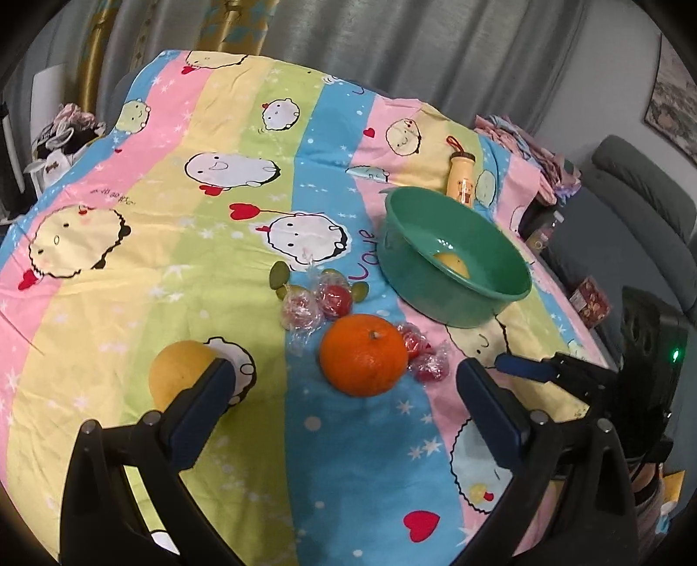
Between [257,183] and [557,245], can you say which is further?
[557,245]

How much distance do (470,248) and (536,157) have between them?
0.611 meters

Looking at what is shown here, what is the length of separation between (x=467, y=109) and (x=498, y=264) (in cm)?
104.1

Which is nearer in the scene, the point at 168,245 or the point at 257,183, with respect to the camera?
the point at 168,245

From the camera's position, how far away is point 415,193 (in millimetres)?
345

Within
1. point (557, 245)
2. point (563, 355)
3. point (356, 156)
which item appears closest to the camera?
point (563, 355)

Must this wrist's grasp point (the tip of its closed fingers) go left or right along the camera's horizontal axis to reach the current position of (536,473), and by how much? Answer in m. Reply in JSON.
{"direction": "right", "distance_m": 0.047}

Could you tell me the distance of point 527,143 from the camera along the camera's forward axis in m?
0.670

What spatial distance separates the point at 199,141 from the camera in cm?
42.0

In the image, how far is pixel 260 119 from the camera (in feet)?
1.470

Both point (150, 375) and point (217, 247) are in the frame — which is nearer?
point (150, 375)

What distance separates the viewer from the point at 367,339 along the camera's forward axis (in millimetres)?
177

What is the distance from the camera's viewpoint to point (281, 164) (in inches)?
17.78

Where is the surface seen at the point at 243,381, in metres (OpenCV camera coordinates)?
(-0.075, 0.068, 0.169)

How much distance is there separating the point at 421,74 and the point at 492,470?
120.2cm

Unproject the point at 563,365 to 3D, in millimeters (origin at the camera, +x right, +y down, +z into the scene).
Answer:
(180, 68, 163)

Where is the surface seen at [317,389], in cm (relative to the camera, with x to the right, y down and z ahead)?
(-2.4, 7.7, 18.4)

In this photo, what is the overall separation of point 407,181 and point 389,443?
57.9 cm

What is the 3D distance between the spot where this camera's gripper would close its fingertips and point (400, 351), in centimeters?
6.6

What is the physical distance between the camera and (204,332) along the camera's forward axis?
7.29 inches

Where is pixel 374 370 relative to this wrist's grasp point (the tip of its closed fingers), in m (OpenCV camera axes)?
(0.017, 0.022, 0.040)

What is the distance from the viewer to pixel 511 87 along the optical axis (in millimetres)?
876

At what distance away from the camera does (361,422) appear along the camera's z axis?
17.4 centimetres

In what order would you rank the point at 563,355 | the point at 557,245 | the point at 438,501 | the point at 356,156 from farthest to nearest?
the point at 557,245 → the point at 356,156 → the point at 563,355 → the point at 438,501

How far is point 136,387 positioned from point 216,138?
19.39 inches

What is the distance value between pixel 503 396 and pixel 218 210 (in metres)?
0.339

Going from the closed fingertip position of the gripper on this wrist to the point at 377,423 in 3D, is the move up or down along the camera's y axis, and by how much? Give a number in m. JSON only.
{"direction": "down", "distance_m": 0.068}
